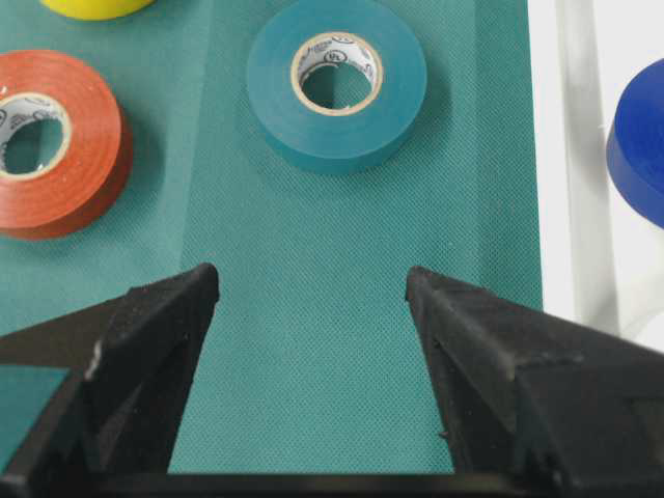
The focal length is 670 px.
### Let me know the depth of point (335,77).
About 11.3 inches.

### nearer the camera? point (186,438) or point (505,412)
Point (505,412).

### does the camera sit more than 20 inches from point (446,218)
True or false?
False.

### How much distance separates the camera from point (371,300)?
About 10.4 inches.

### Depth reading at point (355,463)?
About 9.8 inches.

### I'm wondering how far point (446,218) is from point (355,463).
About 4.0 inches.

